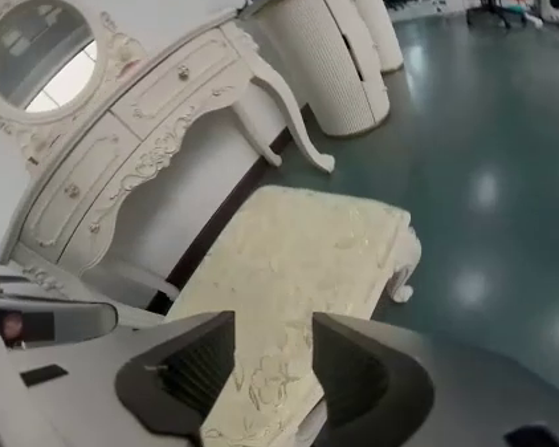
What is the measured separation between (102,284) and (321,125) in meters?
1.45

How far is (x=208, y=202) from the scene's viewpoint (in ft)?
3.44

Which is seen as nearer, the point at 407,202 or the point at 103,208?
the point at 103,208

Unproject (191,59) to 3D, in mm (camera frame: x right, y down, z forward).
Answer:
(-233, -446, 419)

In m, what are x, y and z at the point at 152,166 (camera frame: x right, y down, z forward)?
(-0.334, -0.151, 0.462)

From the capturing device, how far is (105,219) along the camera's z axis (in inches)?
15.87

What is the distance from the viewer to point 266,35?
65.9 centimetres

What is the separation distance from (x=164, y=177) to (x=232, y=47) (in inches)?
25.42

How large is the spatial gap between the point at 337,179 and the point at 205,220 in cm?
72.1

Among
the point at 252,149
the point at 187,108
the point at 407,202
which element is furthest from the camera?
the point at 252,149

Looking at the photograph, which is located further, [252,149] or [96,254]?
[252,149]

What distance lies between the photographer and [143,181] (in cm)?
45.6

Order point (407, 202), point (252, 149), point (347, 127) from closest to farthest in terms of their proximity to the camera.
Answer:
point (407, 202) → point (347, 127) → point (252, 149)

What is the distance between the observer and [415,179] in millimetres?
658

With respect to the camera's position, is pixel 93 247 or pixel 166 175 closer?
pixel 93 247

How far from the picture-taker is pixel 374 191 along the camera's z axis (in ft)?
2.41

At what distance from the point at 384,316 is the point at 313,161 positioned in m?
0.67

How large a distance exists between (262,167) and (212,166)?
31.8 cm

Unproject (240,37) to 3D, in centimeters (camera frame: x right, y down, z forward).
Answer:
(-11.6, -58.6, 48.6)

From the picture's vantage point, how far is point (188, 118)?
0.48 meters

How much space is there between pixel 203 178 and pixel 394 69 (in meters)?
1.49

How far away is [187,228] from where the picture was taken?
1016 millimetres

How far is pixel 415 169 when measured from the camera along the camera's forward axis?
678 mm
